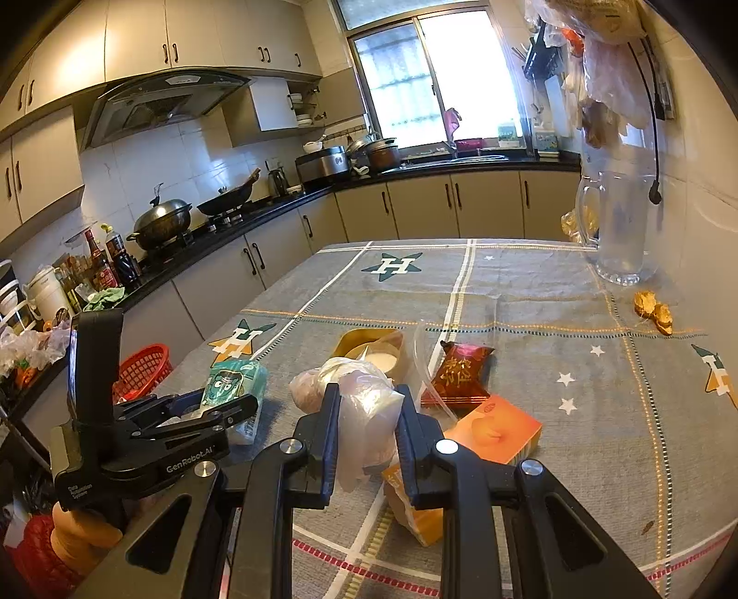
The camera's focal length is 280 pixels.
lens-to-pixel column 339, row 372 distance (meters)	0.13
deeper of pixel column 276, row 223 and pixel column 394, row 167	pixel column 394, row 167
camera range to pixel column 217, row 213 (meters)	1.27
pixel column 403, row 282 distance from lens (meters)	0.41
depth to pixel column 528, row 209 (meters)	1.18
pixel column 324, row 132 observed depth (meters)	1.90
